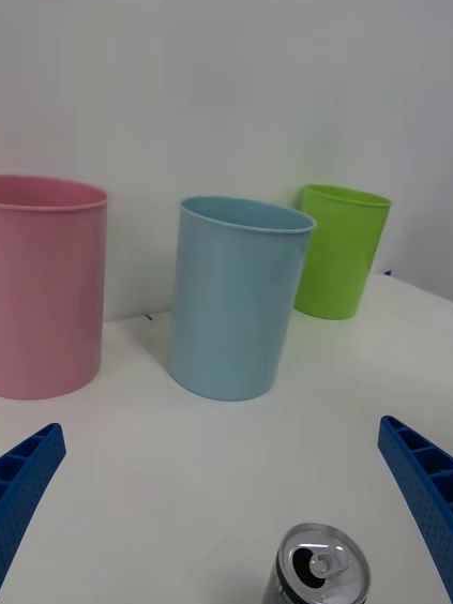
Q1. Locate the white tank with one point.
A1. Not in this picture

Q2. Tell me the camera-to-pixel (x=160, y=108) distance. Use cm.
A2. 58.8 cm

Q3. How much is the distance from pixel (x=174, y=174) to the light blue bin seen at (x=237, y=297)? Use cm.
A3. 27.1 cm

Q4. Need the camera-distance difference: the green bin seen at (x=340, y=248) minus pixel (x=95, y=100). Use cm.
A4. 21.3 cm

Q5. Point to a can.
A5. (x=310, y=599)

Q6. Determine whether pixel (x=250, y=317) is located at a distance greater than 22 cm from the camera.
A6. Yes

